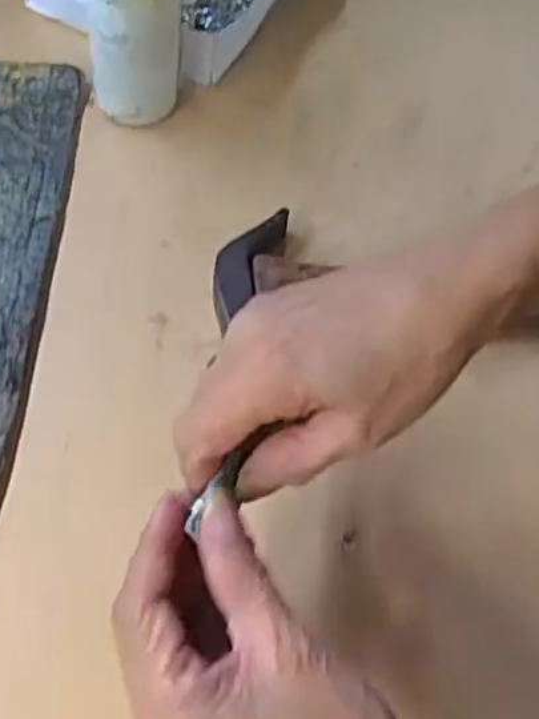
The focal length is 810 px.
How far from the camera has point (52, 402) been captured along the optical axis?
1.163 feet

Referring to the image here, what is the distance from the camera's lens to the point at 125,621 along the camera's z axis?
0.805ft

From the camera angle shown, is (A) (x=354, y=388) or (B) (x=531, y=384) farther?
(B) (x=531, y=384)

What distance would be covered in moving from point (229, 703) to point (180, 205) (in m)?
0.255

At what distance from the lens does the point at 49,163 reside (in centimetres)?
41.3

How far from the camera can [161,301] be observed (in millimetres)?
390

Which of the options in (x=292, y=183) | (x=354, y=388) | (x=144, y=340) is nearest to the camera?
(x=354, y=388)

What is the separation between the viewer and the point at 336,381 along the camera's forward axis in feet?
0.819

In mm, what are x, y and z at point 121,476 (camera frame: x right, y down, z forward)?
(-64, 49, 347)

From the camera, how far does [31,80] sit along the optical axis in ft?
1.422

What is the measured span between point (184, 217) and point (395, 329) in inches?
7.44

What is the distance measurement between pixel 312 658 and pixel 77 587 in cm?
12.7

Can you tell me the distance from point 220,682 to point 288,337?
10.1 centimetres

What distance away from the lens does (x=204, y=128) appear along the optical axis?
436mm

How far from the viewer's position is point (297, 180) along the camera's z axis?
431 millimetres

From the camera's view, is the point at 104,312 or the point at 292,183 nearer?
the point at 104,312

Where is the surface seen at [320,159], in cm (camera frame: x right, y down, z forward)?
(2.7, -11.2, 44.5)

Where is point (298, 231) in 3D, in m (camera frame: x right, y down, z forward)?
(0.014, -0.067, 0.415)

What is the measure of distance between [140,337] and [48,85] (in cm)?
16.3

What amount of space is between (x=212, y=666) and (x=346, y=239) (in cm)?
23.6

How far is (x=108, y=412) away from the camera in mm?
357

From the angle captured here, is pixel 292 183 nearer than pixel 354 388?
No

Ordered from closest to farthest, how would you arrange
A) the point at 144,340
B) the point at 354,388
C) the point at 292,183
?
the point at 354,388 < the point at 144,340 < the point at 292,183
